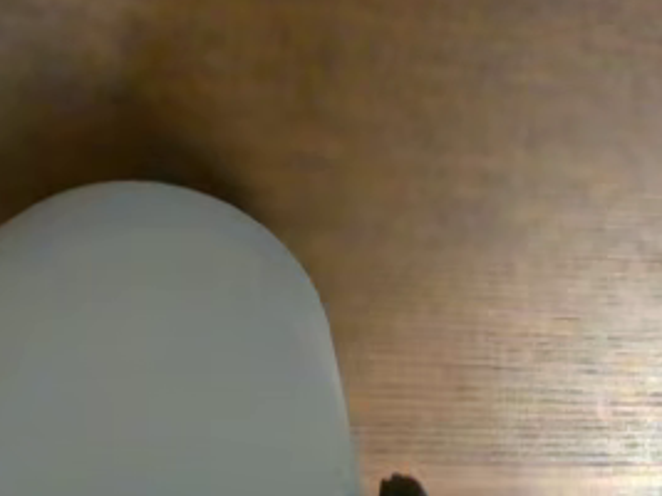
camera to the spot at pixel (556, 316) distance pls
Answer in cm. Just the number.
14.6
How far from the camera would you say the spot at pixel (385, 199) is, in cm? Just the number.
13.6
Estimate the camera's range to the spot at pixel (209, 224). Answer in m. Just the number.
0.127
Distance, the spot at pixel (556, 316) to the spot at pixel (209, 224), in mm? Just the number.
65
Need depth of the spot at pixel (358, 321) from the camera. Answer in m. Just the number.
0.145
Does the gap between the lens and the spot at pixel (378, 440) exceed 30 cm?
no
